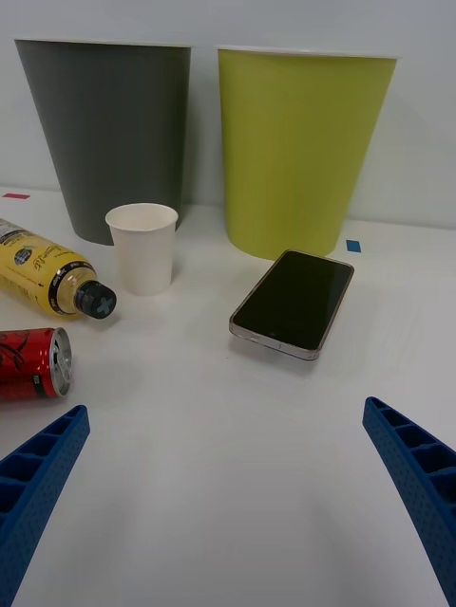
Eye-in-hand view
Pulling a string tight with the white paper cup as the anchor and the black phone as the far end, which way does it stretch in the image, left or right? right
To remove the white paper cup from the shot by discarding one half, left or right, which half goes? left
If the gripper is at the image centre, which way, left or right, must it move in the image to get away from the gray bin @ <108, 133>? right
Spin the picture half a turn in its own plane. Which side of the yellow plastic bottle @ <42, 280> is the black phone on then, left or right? left
